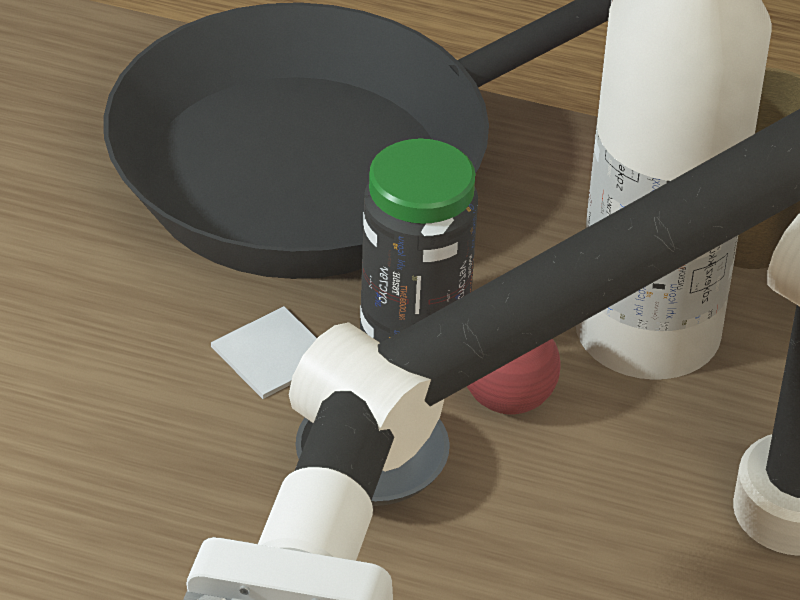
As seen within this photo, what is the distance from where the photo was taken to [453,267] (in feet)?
5.00

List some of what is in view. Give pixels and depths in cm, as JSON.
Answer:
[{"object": "tile", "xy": [266, 351], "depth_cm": 158.4}, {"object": "pan", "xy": [297, 123], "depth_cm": 173.5}]

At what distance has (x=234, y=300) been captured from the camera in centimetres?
162.0

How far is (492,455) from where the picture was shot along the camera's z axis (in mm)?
1535

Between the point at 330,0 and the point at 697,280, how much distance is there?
4.530 feet

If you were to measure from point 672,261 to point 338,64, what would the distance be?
49.9cm

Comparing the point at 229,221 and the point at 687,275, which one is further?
the point at 229,221

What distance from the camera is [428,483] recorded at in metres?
1.49

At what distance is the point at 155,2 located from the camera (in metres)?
2.85

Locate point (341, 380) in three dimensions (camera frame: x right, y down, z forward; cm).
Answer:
(-2.9, 3.9, 131.3)

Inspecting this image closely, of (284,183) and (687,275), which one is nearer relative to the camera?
(687,275)

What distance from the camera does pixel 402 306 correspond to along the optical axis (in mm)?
1540

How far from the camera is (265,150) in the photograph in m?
1.72

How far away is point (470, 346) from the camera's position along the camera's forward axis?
4.310 feet

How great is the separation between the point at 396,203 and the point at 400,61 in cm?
27.5

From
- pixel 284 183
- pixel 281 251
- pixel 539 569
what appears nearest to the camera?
pixel 539 569

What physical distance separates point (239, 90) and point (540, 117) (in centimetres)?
19.7

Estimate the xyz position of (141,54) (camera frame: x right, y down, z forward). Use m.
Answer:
(-0.165, -0.157, 1.716)
